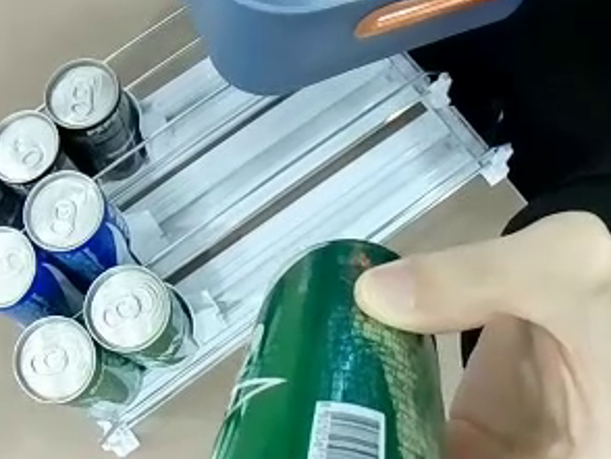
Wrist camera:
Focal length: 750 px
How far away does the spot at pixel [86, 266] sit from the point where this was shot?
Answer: 472 millimetres
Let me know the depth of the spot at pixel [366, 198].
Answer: 587 millimetres
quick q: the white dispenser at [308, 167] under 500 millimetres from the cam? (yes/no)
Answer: no
